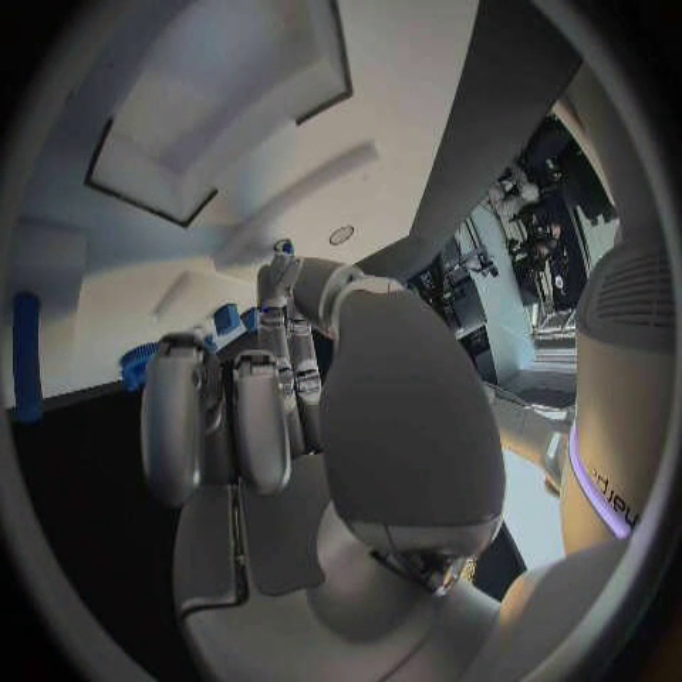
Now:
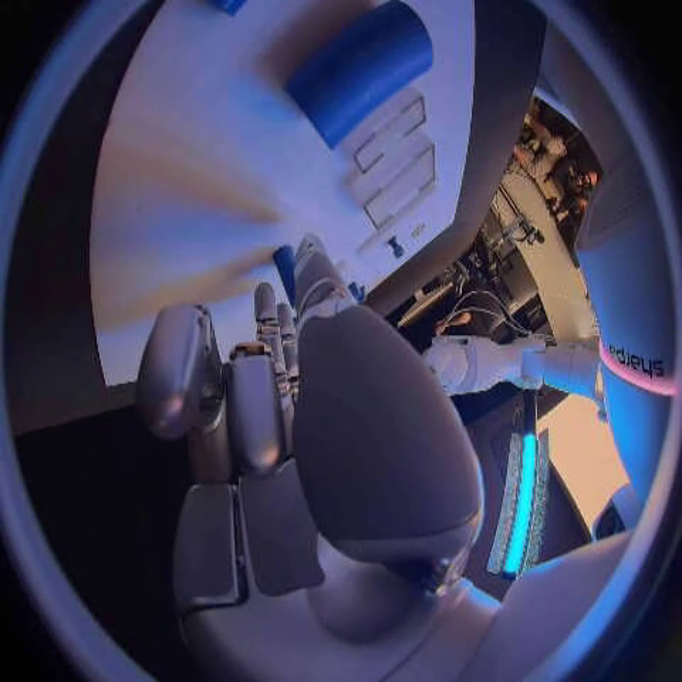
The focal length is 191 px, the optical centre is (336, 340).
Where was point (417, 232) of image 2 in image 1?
[341, 238]
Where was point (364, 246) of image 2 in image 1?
[221, 254]
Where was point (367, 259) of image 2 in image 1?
[242, 273]
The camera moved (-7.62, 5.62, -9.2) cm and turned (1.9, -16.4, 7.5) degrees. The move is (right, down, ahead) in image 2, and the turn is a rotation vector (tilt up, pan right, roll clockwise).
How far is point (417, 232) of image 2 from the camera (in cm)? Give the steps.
Match in image 1: (341, 238)
Lens distortion: too large to triangulate
Depth by eye ~ 24.2 cm
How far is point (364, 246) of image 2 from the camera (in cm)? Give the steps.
Match in image 1: (221, 254)
Lens distortion: too large to triangulate
Depth by eye ~ 21.0 cm
